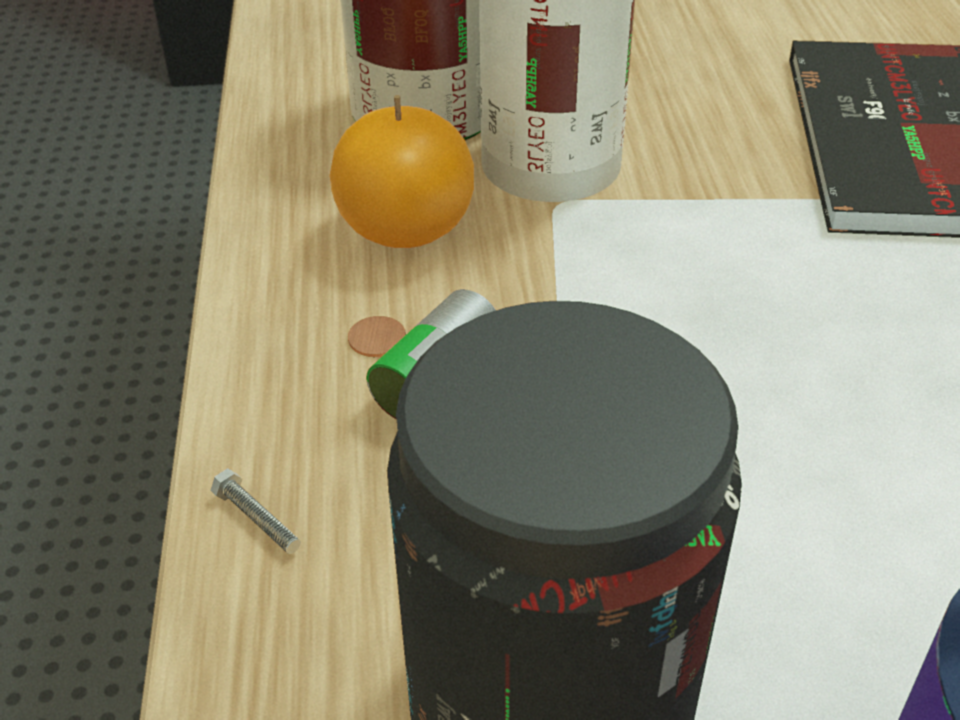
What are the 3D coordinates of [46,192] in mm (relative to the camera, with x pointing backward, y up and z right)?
(-2190, 315, -816)

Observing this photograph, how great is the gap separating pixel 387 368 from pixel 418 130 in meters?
0.111

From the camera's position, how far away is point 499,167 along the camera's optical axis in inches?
20.36

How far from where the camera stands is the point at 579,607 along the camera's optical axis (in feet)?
0.774

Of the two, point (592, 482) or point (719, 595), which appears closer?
point (592, 482)

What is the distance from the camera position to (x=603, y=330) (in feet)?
0.884

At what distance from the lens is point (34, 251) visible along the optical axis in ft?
6.741

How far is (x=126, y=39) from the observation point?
2.638 metres

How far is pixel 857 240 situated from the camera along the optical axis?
49.2 cm

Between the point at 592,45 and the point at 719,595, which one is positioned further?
the point at 592,45

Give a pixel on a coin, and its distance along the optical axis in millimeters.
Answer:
(375, 335), 449 millimeters

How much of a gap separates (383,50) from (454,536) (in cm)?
32.9

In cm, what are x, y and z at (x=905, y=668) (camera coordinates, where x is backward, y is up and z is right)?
(-34.0, -9.0, 12.4)

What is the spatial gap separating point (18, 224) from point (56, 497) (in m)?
0.697

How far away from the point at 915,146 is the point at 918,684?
361mm

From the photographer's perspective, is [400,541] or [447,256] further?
[447,256]

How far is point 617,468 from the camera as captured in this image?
23.8 cm

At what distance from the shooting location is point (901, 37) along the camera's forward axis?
0.626m
